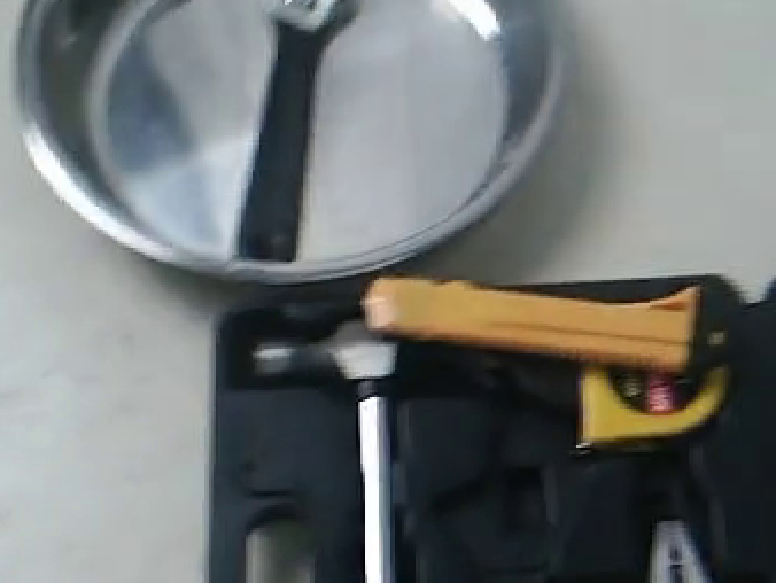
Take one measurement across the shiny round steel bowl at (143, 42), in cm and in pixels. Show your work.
True size ≈ 22.1 cm
Opposite edges: (24, 117), (552, 117)
Apparent size = 552 − 24 = 528 px
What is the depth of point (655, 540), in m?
0.43
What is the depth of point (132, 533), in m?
0.44
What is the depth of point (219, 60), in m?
0.53
